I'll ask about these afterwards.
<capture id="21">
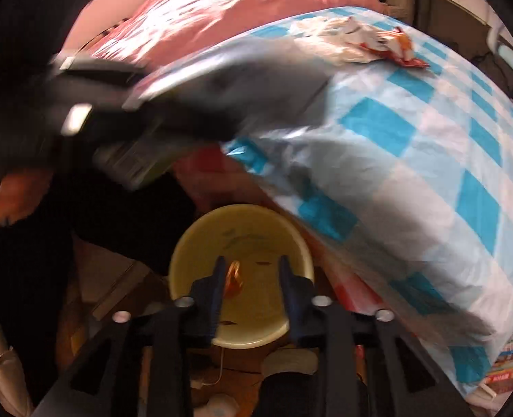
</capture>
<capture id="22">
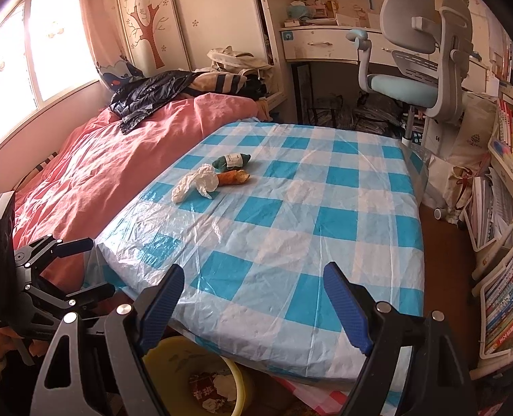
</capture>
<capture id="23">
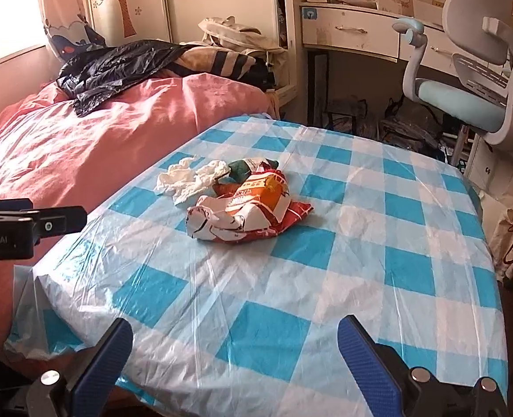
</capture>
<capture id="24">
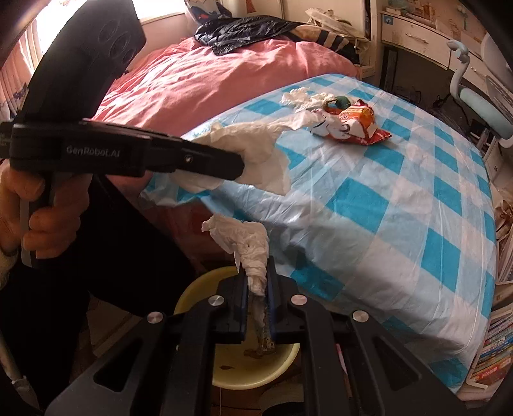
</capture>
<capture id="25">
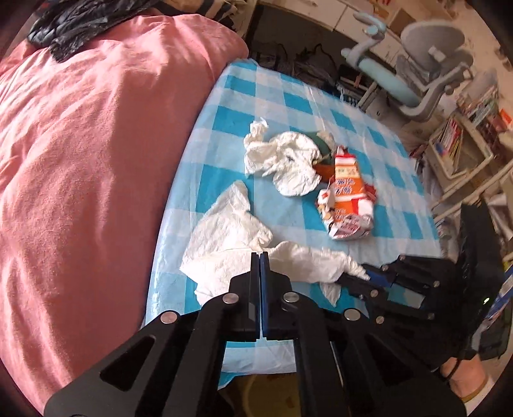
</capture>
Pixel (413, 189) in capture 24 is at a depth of 0.18 m.
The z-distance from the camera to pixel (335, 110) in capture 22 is 1.24 m.
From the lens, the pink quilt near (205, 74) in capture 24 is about 0.35 m away.
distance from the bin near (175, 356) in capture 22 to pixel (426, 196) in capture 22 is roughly 1.13 m
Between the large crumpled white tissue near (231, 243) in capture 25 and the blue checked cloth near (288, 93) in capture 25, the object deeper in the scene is the blue checked cloth.
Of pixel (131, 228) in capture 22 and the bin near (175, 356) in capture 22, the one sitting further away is the bin near (175, 356) in capture 22.
